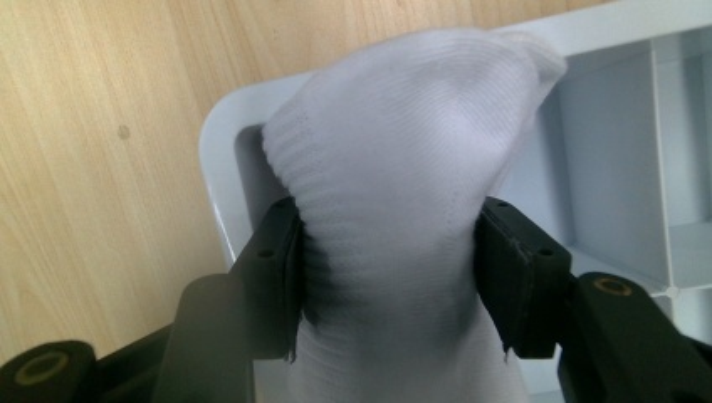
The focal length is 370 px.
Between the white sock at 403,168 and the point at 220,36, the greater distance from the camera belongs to the point at 220,36.
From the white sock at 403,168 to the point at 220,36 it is 126 millimetres.
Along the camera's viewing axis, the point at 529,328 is 70 millimetres out.
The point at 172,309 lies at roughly 184 millimetres from the camera.
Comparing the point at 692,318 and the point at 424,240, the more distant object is the point at 692,318.
